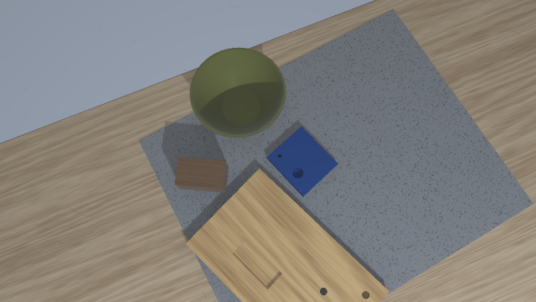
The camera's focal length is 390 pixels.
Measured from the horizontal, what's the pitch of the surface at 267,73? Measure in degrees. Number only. 62
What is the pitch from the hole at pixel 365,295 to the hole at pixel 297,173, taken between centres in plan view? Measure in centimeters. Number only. 16.6
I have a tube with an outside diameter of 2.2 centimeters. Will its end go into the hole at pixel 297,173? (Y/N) N
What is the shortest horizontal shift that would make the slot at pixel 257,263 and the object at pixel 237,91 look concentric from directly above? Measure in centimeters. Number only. 20.5
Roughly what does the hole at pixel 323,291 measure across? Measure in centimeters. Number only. 0.9
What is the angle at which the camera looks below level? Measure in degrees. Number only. 76
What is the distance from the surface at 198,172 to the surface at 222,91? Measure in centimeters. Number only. 12.1
